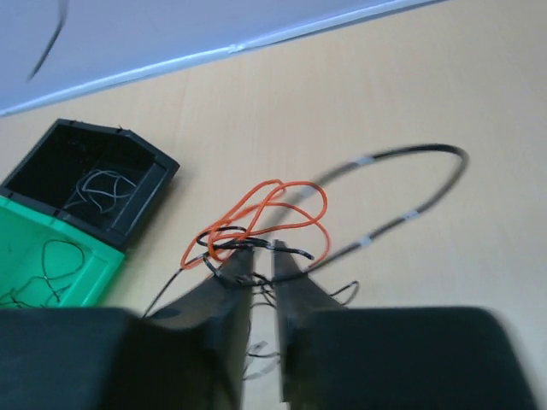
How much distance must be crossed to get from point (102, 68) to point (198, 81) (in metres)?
0.215

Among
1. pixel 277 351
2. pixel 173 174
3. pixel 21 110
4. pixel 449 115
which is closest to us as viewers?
pixel 277 351

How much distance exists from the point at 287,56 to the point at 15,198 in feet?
1.290

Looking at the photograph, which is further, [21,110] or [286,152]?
[21,110]

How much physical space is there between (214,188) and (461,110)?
288 millimetres

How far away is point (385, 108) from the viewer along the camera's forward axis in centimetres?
39.1

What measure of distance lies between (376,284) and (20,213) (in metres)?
0.378

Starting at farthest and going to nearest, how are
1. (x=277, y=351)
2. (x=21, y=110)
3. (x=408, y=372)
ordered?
(x=21, y=110), (x=277, y=351), (x=408, y=372)

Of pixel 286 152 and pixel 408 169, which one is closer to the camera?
pixel 408 169

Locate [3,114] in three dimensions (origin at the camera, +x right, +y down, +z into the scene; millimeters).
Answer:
(-550, -187, 677)

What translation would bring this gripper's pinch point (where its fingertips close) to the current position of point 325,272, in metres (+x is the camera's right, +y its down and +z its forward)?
(0.052, 0.042, 0.164)

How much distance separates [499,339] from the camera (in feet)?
0.104

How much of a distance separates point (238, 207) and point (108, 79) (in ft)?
1.391

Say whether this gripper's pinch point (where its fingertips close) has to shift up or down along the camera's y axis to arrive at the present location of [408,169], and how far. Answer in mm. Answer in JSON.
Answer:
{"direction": "up", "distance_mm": 58}

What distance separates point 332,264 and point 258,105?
0.819ft

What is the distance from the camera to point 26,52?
0.579 metres

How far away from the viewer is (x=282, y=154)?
0.401 m

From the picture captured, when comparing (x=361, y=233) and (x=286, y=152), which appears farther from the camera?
(x=286, y=152)

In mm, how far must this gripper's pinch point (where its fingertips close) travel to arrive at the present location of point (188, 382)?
95

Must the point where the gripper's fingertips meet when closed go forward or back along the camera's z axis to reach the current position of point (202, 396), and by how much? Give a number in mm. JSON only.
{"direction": "back", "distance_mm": 87}

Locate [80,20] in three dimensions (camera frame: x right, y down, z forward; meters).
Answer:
(-0.307, -0.296, 0.527)

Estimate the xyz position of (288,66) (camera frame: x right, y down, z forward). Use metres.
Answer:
(0.019, -0.202, 0.481)

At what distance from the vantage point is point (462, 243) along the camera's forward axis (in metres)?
0.290

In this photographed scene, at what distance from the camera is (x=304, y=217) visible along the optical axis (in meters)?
0.349

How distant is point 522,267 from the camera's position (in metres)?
0.268

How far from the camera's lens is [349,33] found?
18.88 inches

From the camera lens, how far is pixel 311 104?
429mm
